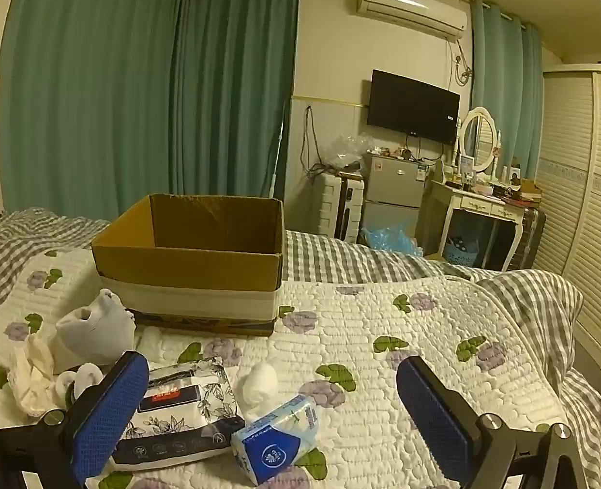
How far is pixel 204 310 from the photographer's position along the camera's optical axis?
1.014 feet

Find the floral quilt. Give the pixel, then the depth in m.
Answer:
[371,331], 0.366 m

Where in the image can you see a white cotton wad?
(258, 382)

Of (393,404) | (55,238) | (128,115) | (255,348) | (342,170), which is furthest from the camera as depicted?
(342,170)

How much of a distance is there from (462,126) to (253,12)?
175.9 cm

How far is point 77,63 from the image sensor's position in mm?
831

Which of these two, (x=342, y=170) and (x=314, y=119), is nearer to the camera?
(x=342, y=170)

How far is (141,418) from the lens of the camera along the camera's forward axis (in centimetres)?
16.2

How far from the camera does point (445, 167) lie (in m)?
1.964

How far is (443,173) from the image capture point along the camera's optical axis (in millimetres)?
1954

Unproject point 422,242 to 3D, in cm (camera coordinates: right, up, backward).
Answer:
(92.3, 2.7, -213.7)

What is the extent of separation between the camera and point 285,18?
175.1cm

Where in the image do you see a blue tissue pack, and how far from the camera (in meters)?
(275, 438), 0.183 meters

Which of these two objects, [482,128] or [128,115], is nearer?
[128,115]

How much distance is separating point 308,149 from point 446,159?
105.9 cm

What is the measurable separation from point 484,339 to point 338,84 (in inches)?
80.44

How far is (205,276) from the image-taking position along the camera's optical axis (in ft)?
0.952

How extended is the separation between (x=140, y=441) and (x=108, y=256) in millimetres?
196

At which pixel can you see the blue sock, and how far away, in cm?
[96, 326], 22.3 cm

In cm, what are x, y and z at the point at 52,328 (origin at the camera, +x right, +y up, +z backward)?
(-31.9, -10.2, -27.5)

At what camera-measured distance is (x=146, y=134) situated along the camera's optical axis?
1620mm

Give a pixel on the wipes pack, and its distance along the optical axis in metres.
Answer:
(183,409), 0.178 metres

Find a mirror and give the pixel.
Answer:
[480,139]
